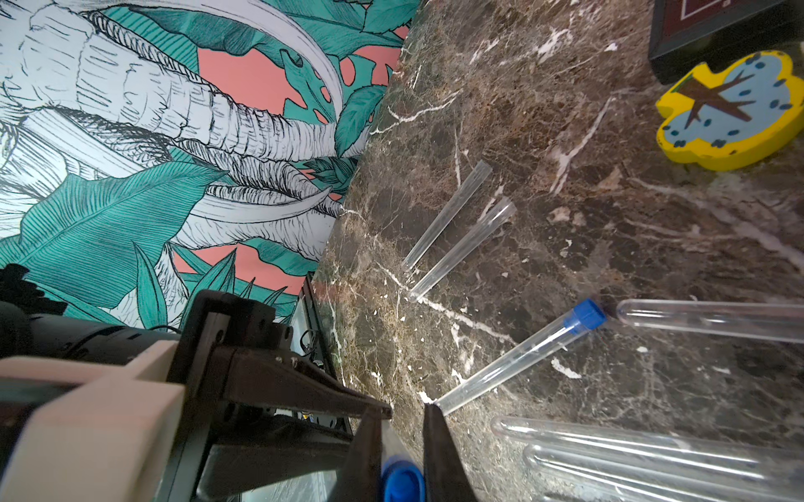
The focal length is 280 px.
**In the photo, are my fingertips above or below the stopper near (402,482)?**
Above.

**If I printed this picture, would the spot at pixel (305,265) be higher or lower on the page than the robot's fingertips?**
Higher.

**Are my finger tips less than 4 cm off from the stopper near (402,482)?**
Yes.

